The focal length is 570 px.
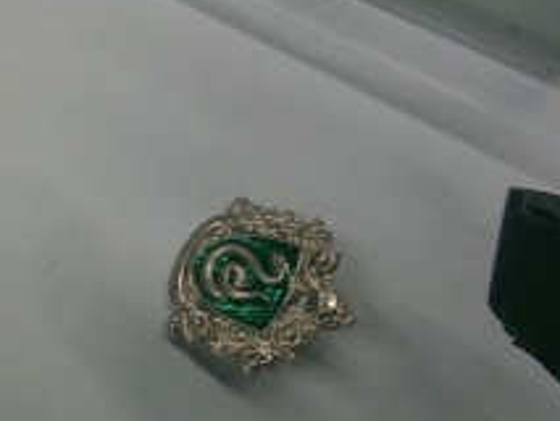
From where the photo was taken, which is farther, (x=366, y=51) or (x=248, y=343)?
(x=366, y=51)

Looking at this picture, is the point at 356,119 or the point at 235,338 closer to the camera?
the point at 235,338

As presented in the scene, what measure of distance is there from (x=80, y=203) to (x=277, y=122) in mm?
52

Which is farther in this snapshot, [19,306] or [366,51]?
[366,51]

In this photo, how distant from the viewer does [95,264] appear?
4.99 inches

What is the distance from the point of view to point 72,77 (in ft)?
0.47

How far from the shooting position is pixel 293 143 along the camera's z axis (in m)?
0.14

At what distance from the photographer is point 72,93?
0.14m

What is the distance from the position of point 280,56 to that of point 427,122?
4.0 cm

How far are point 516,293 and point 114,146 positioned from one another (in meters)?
0.09

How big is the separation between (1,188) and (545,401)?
0.13m

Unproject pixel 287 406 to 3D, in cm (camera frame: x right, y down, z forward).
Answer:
(0.1, 3.9, 11.9)

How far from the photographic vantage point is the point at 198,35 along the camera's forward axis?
15.0cm

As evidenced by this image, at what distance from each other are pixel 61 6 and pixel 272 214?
88 mm

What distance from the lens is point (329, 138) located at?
142mm

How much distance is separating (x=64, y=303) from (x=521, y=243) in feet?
0.30

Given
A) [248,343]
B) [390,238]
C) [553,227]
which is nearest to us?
[553,227]

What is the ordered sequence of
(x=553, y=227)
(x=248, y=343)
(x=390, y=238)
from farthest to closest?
(x=390, y=238), (x=248, y=343), (x=553, y=227)

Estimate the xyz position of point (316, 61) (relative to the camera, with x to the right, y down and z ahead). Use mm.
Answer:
(9, -38, 149)

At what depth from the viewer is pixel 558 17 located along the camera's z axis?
12.9 cm

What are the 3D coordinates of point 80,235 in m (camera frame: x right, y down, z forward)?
(-0.047, 0.006, 0.129)

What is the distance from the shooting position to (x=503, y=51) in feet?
0.50

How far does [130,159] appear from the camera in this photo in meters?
0.14
